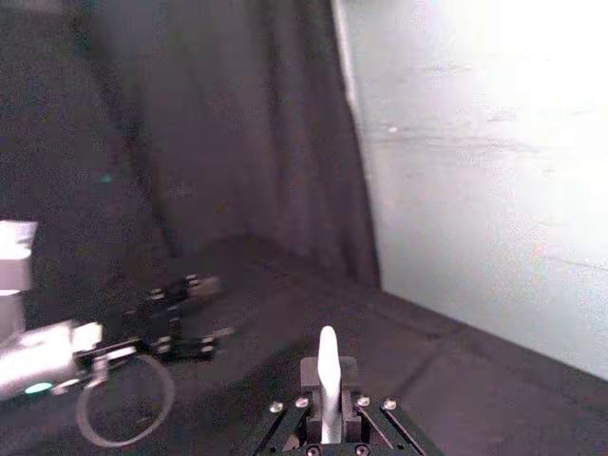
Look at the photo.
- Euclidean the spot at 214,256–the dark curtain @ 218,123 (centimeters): 29.1
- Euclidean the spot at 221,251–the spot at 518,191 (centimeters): 60.5
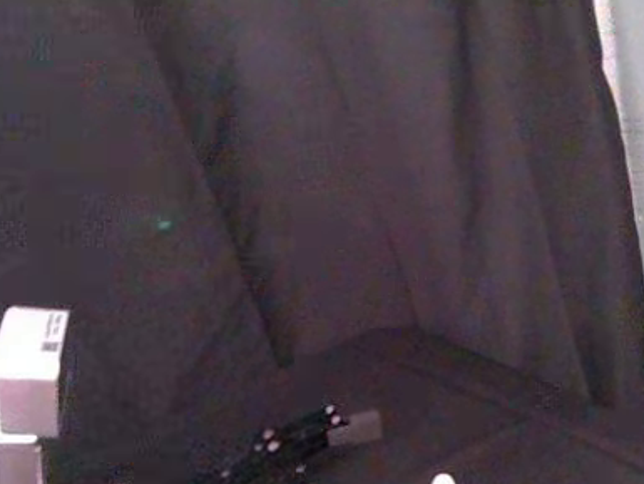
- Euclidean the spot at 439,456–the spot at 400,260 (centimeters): 35.0
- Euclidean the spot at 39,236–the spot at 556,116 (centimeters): 60.4
